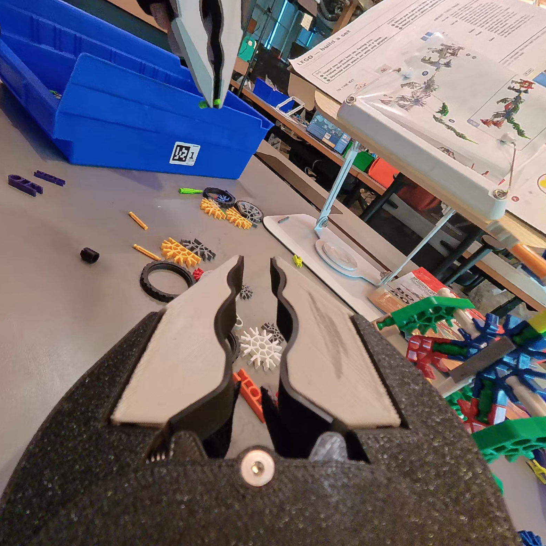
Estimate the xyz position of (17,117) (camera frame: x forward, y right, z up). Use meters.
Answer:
(0.303, -0.280, 0.168)

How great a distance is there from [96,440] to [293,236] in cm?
38.6

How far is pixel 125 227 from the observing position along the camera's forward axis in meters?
0.256

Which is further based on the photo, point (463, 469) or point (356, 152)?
point (356, 152)

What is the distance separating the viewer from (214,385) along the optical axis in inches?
2.69

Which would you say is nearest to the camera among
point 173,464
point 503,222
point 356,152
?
point 173,464

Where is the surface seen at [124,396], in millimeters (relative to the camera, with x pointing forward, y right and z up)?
(65, -36, -30)

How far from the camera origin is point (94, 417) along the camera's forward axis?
0.059 m

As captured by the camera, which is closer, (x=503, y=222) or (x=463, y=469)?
(x=463, y=469)

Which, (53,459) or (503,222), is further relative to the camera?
(503,222)

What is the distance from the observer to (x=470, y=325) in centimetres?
13.4

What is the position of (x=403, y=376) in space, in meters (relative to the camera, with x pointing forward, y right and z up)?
(0.074, 0.034, -0.028)

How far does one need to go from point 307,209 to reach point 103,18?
1.907 feet

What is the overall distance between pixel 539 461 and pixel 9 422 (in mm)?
461

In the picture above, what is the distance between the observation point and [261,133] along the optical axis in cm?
44.5

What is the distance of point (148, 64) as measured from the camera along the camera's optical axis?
465mm

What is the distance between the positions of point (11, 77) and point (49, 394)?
333 millimetres

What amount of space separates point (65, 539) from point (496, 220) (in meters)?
0.362

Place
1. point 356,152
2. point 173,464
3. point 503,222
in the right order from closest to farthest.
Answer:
1. point 173,464
2. point 503,222
3. point 356,152

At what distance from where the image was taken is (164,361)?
7.4cm

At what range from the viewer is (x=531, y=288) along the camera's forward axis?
5.171 ft

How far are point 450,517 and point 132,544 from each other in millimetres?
50

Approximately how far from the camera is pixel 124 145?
12.28 inches
